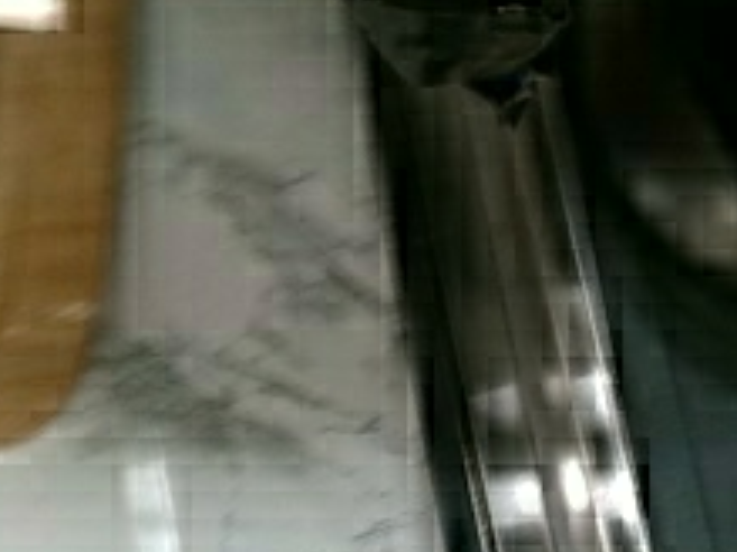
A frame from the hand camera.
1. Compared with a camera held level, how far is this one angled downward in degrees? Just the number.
66
